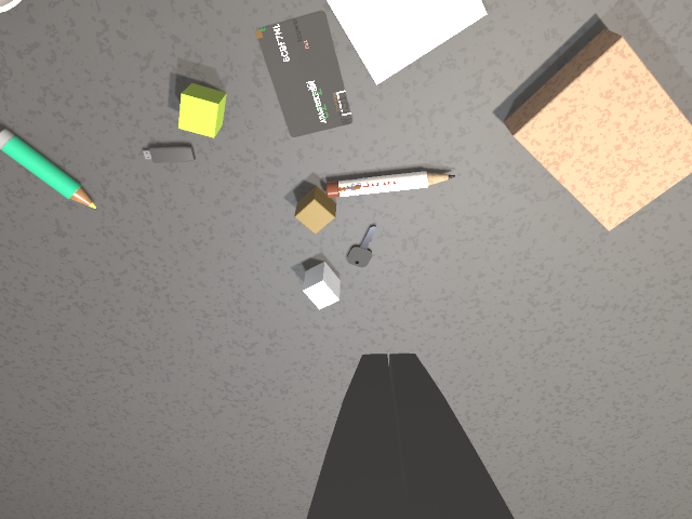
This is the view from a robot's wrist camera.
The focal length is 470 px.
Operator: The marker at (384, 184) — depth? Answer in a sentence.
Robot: Relative to the camera, the marker at (384, 184) sits at a depth of 40.9 centimetres.
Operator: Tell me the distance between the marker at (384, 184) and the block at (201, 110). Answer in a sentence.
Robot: Between the marker at (384, 184) and the block at (201, 110), the distance is 15.9 centimetres.
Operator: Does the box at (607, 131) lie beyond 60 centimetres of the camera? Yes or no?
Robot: No
